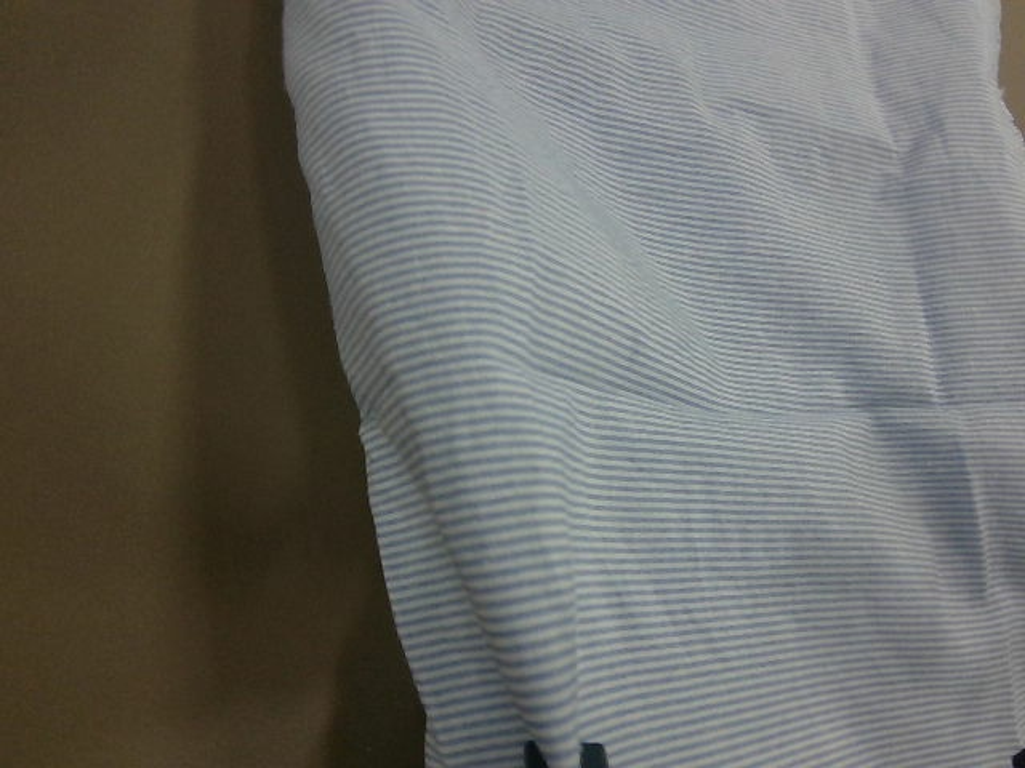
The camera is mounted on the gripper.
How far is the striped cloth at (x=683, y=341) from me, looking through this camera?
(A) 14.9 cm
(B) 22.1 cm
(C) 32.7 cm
B
